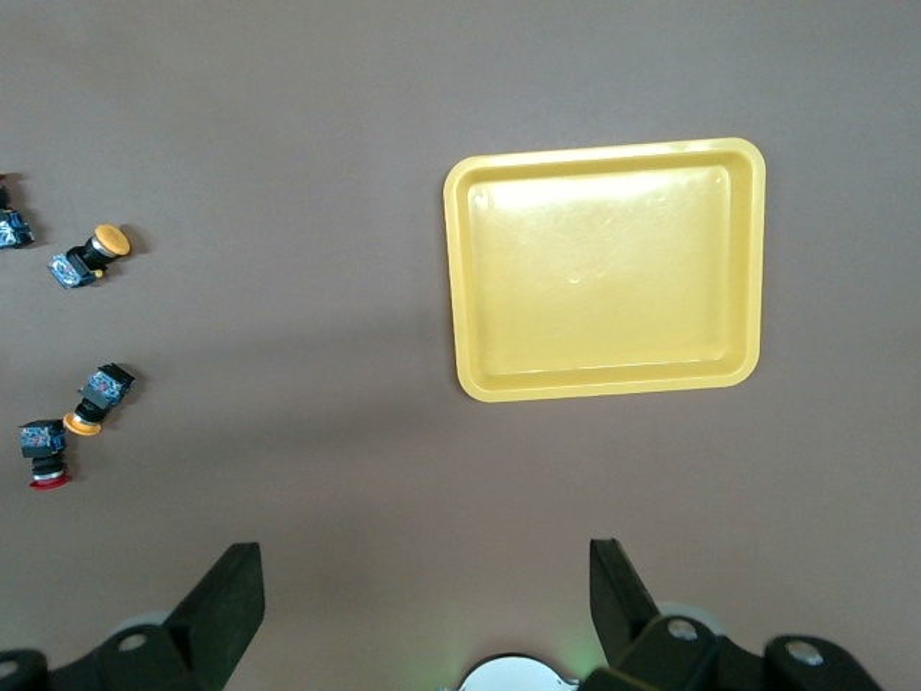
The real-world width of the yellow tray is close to 0.335 m.
